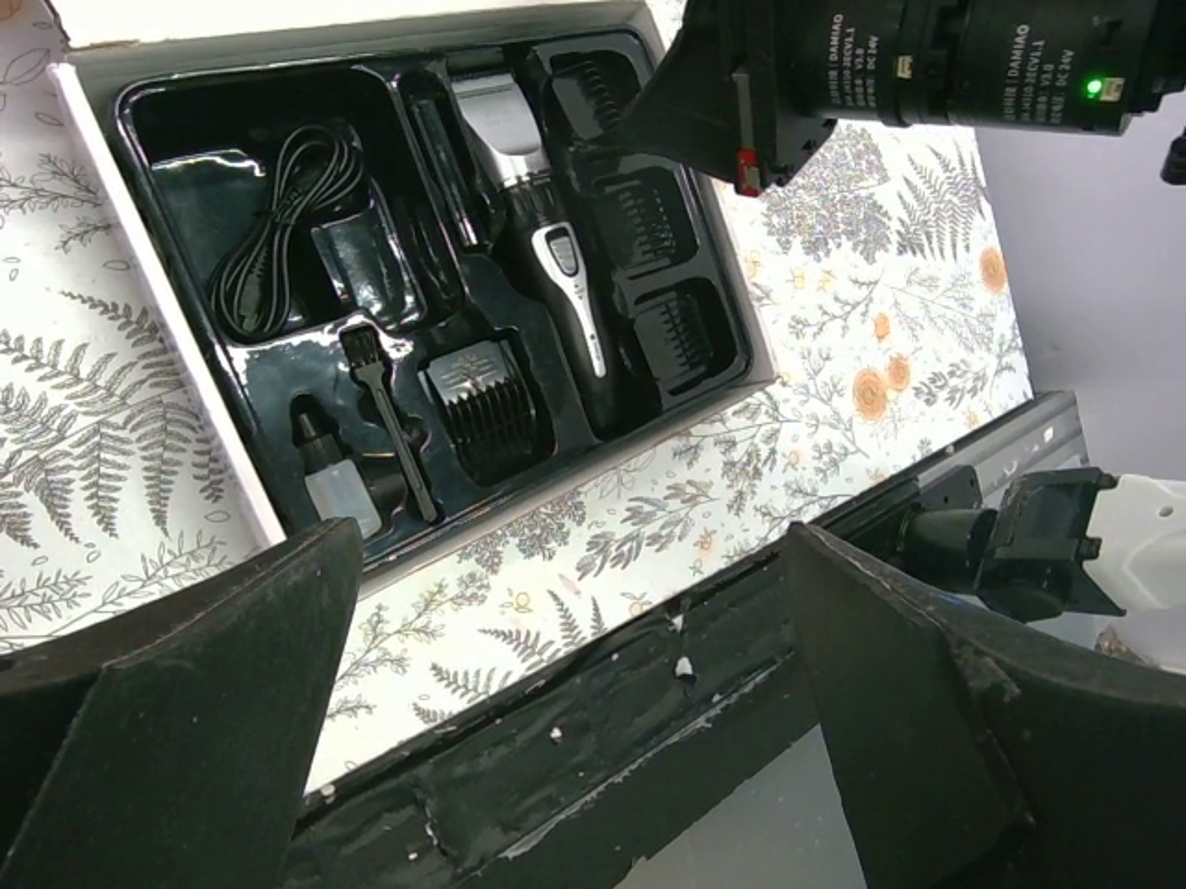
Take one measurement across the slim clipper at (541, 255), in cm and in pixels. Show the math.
Actual size ≈ 17.9 cm
Opposite edges: (482, 76), (601, 435)
Size in the image = √((601 − 482)² + (435 − 76)²) = 378 px
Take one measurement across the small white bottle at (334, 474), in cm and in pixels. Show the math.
Actual size ≈ 2.0 cm
Opposite edges: (306, 488), (355, 465)
Size in the image = √((355 − 306)² + (488 − 465)²) = 54 px
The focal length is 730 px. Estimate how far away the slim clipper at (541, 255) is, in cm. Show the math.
Depth = focal length × actual size / size in the image = 730 × 17.9 / 378 = 34.6 cm
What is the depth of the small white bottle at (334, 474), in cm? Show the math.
Depth = focal length × actual size / size in the image = 730 × 2.0 / 54 = 27.0 cm
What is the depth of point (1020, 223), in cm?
67.2
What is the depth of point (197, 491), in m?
0.30
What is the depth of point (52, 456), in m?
0.28
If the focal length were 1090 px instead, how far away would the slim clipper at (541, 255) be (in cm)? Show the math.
Depth = focal length × actual size / size in the image = 1090 × 17.9 / 378 = 51.6 cm
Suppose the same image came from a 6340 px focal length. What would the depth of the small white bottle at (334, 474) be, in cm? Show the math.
Depth = focal length × actual size / size in the image = 6340 × 2.0 / 54 = 234.8 cm
